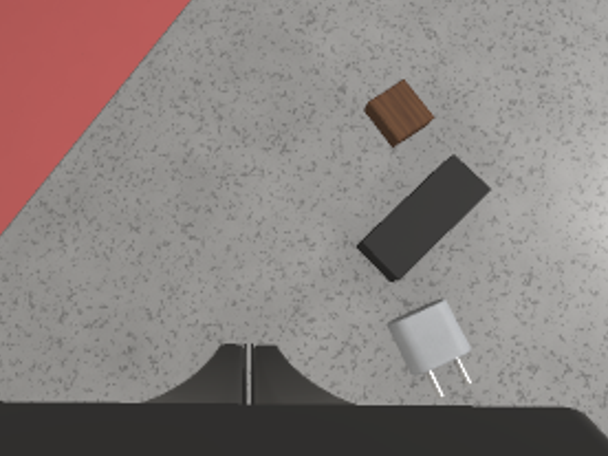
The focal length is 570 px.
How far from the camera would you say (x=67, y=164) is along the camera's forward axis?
38.8cm

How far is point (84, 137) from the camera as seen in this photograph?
0.39 meters

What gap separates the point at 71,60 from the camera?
1.26m

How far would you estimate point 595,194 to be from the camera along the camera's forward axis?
41.6 centimetres

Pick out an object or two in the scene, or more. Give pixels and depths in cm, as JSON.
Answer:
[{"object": "block", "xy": [397, 113], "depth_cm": 39.2}, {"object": "charger", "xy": [430, 340], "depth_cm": 37.2}]

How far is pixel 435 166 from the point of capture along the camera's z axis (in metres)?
0.41

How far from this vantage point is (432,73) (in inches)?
16.49

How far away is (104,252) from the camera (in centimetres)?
38.3

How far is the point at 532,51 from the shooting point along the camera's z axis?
1.401ft
